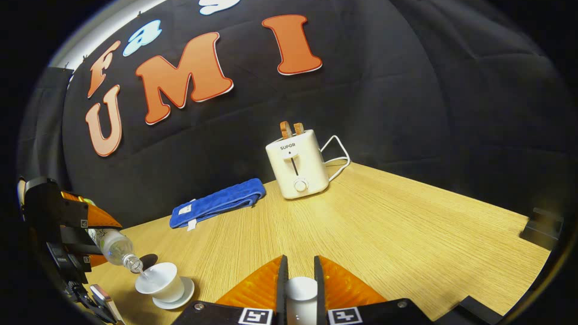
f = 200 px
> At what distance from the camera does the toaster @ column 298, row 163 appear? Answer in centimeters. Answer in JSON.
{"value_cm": 44.2}
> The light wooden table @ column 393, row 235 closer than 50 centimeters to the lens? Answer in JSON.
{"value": true}
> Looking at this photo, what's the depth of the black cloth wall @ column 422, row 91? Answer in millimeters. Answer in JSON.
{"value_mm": 515}
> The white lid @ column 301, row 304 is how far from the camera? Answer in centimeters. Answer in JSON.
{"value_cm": 7.3}
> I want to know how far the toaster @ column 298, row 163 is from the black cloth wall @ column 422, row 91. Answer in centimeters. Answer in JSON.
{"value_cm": 54.5}
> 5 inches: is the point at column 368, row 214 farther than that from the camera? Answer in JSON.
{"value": true}
